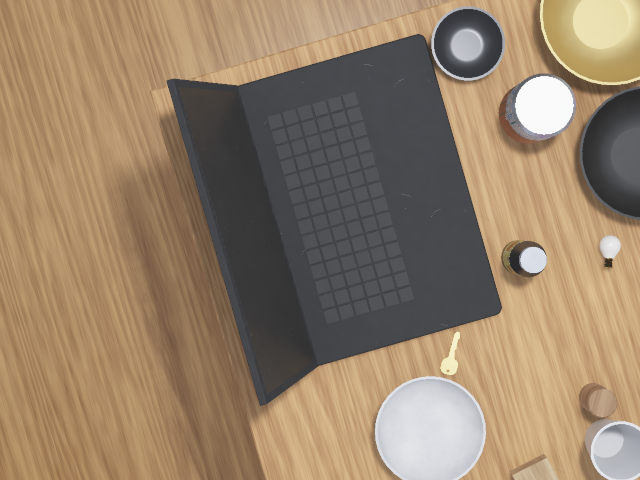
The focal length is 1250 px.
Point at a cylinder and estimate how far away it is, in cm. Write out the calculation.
Pixel: (598, 400)
Edge pixels: (590, 412), (605, 388)
Apparent span = sqrt((605 - 590)^2 + (412 - 388)^2) = 28 px
True span ≈ 3.3 cm
Distance = focal length * true span / apparent span = 1250 * 3.3 / 28 = 147.3 cm
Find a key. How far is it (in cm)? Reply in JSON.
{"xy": [450, 360], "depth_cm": 153.1}
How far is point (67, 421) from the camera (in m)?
2.385
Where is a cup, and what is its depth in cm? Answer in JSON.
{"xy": [614, 448], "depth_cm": 153.2}
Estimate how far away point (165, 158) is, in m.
2.377
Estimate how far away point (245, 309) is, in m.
1.328
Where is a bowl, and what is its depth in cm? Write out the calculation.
Pixel: (468, 43)
Edge pixels: (431, 43), (504, 43)
Apparent span = 504 - 431 = 73 px
True span ≈ 8.8 cm
Distance = focal length * true span / apparent span = 1250 * 8.8 / 73 = 150.7 cm
